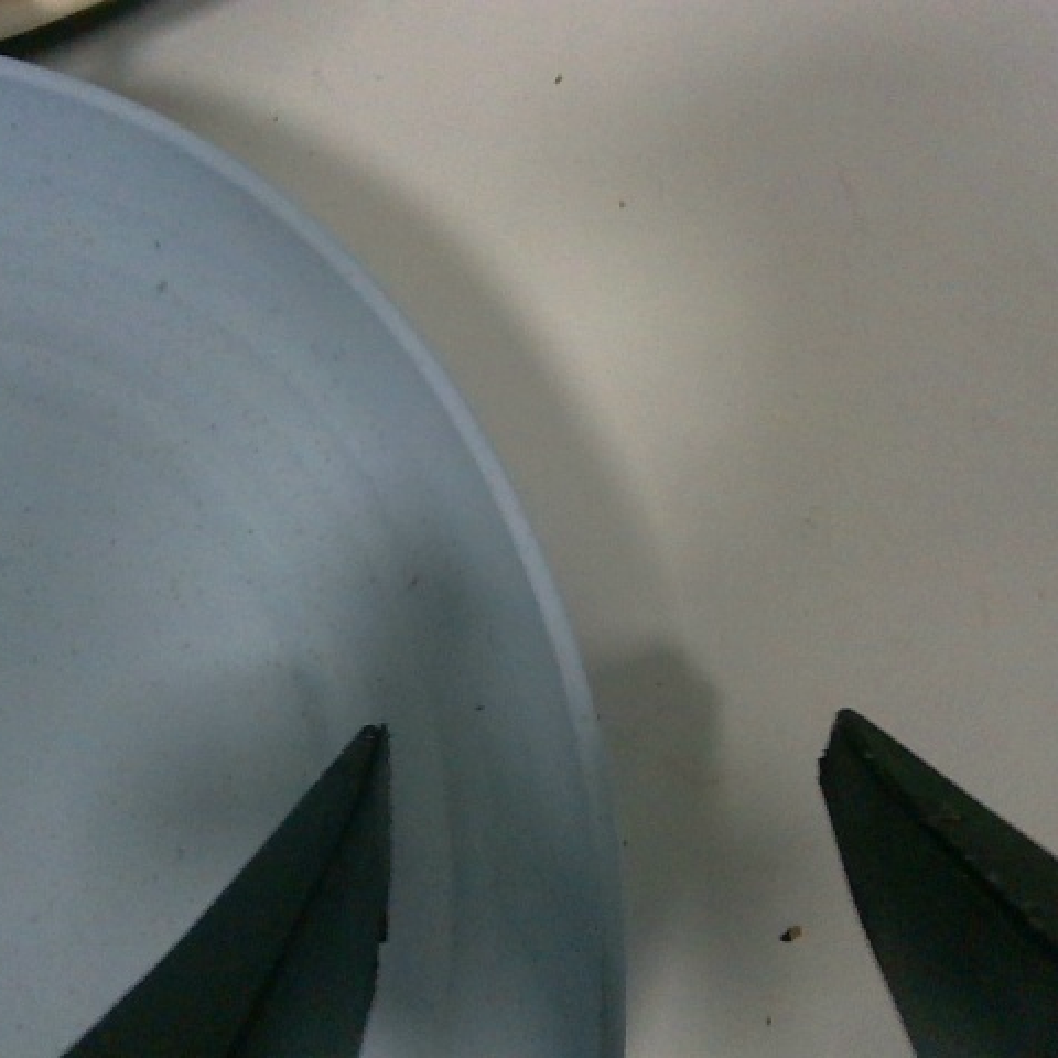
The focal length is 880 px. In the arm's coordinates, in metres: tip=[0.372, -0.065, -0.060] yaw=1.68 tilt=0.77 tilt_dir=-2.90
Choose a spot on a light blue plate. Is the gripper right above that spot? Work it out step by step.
Light blue plate: at (155, 516)
Where the gripper would land: (565, 736)
Error right in the image ~ -0.059 m
Error up in the image ~ 0.030 m
Image right, in the arm's axes = (cos(yaw), sin(yaw)) = (cos(1.68), sin(1.68)) = (-0.109, 0.994)
Image up, in the arm's axes = (-sin(yaw), cos(yaw)) = (-0.994, -0.109)
Move = error right * image right + error up * image up = -0.059 * (-0.109, 0.994) + 0.030 * (-0.994, -0.109) = (-0.023, -0.062) m
Goal = tip + move = (0.372, -0.065) + (-0.023, -0.062) = (0.349, -0.127) m
Distance to move = sqrt((-0.023)**2 + (-0.062)**2) = 0.066 m
Lined up (within 0.02 m)? 0.066 >= 0.02, so no
